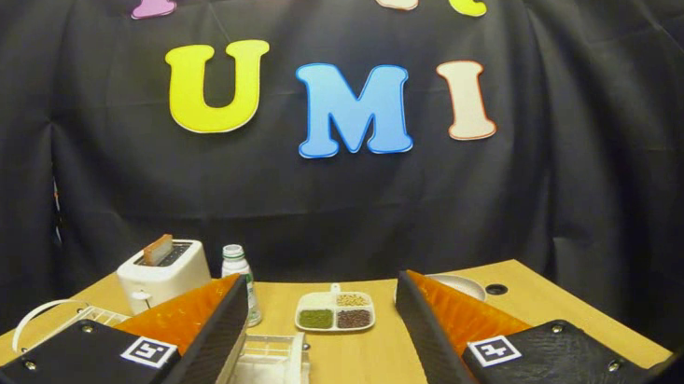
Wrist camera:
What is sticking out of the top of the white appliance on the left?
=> A brown slice that looks like bread is in the top of the white toaster.
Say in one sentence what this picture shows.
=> A gripper with two orange-and-black fingers faces a wooden table holding a few kitchen items, with a black curtain behind it.
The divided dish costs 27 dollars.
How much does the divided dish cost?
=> 27 dollars
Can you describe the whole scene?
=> A light wooden table holds a toaster, a bottle, a white rack and a divided dish of small grains or beans. Behind it hangs a black curtain decorated with large colourful letters. Two gripper fingers with orange surfaces and black-and-white markers reach in from the bottom corners.
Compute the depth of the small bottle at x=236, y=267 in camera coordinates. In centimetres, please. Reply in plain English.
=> Along the camera's viewing axis, the small bottle at x=236, y=267 is 49.0 cm out.
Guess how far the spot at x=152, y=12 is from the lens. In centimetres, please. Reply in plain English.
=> The z-distance from the camera to the spot at x=152, y=12 is 72.3 cm.
